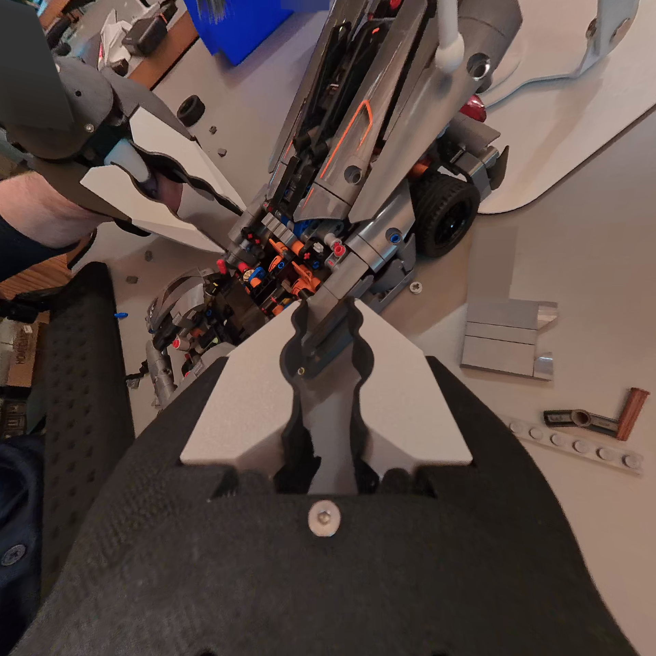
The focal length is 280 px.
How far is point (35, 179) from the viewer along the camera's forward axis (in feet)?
0.864

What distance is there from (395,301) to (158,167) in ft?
0.710

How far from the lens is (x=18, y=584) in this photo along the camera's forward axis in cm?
21.1

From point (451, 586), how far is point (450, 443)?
2.9cm

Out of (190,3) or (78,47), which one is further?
(78,47)

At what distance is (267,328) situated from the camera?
0.108 meters

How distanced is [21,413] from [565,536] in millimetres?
2377

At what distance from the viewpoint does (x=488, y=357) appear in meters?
0.144

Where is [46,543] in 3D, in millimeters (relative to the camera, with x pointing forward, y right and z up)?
(224, -228, -175)

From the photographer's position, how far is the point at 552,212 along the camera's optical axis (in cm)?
16.1

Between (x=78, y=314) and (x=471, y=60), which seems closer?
(x=471, y=60)

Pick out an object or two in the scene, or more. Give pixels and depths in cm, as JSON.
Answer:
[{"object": "brown pin", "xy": [633, 411], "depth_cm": 11.7}, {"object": "long studded plate", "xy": [575, 445], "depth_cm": 12.2}, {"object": "dark grey beam", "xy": [325, 339], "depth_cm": 17.4}]

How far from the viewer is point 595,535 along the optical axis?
0.114m

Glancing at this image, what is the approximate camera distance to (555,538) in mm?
51

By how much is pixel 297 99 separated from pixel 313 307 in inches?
4.95

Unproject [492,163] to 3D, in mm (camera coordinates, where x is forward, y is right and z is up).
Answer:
(146, 87, 87)

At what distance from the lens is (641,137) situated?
6.03 inches

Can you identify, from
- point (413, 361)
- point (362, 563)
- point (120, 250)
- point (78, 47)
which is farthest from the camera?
point (78, 47)
